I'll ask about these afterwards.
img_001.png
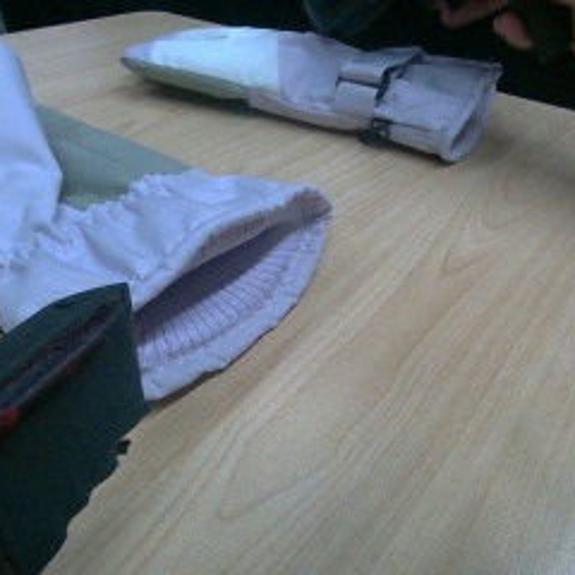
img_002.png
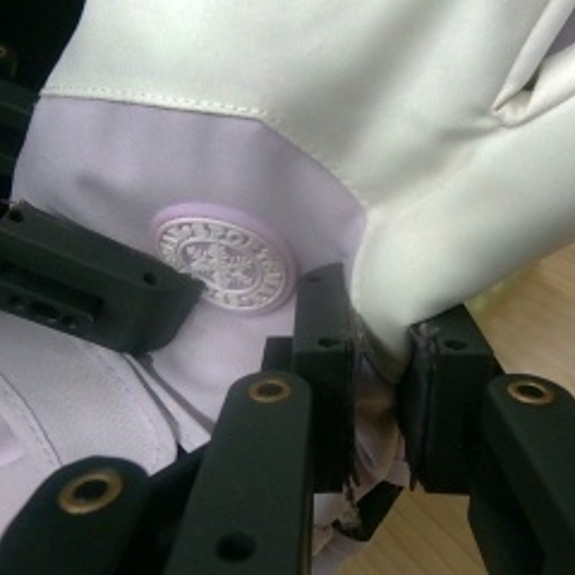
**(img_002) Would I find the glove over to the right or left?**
Right

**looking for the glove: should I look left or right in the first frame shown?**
Right

